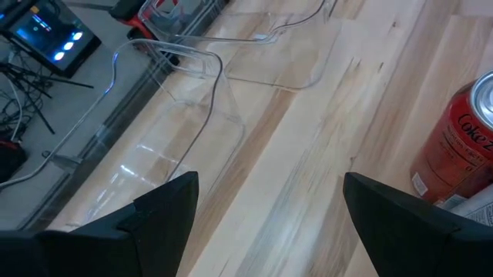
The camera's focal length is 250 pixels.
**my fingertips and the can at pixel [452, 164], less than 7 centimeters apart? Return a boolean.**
False

